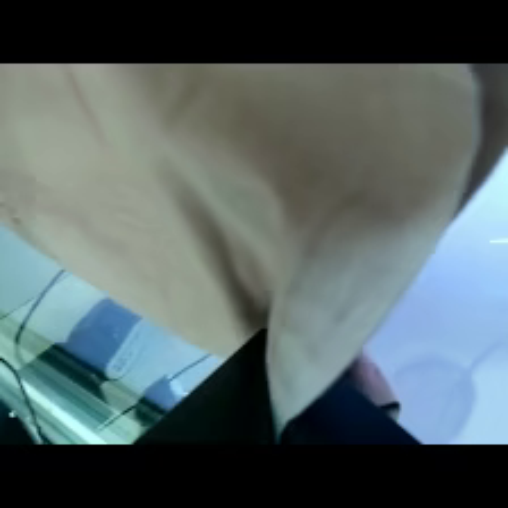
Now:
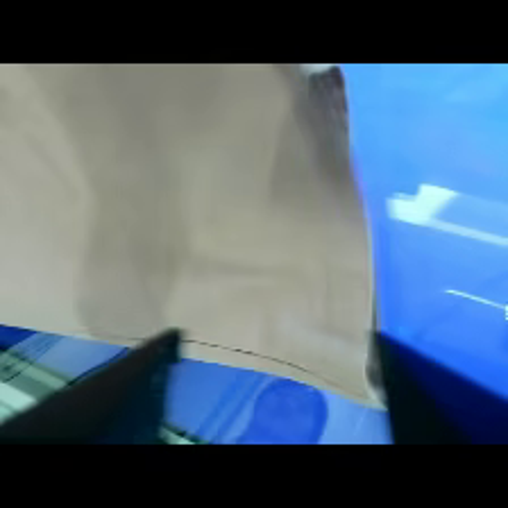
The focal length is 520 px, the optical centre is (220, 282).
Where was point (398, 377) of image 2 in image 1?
on the gripper
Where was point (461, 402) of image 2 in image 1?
on the gripper
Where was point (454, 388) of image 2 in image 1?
on the gripper
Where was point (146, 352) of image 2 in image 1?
on the gripper
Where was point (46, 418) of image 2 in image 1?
on the gripper
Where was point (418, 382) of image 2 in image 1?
on the gripper
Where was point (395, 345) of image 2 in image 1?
on the gripper
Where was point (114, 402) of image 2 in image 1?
on the gripper
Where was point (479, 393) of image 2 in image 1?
on the gripper
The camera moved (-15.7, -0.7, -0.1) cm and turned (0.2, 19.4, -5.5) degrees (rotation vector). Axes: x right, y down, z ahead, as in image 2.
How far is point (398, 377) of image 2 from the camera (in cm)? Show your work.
In image 1: it moves with the camera, so can't triangulate
Depth ~ 14.2 cm
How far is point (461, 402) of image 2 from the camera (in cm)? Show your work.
In image 1: it moves with the camera, so can't triangulate
Depth ~ 11.5 cm
